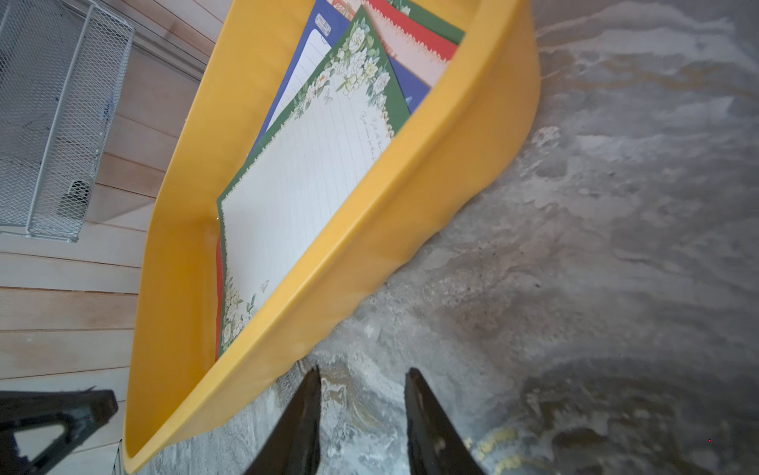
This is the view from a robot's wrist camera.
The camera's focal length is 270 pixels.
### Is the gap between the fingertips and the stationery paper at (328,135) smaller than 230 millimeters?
Yes

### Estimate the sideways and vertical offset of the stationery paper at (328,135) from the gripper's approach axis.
27 millimeters left / 63 millimeters up

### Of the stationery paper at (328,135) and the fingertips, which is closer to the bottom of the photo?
The fingertips

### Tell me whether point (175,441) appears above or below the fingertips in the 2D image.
Below

